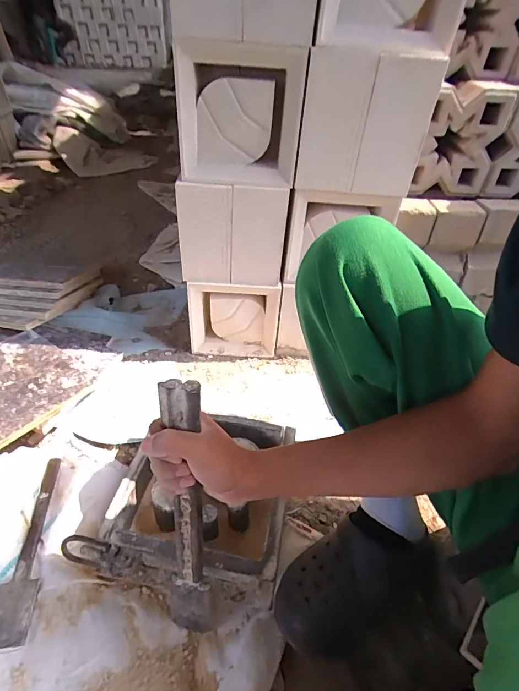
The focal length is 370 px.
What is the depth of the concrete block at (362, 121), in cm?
63.8
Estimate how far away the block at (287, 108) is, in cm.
66.8
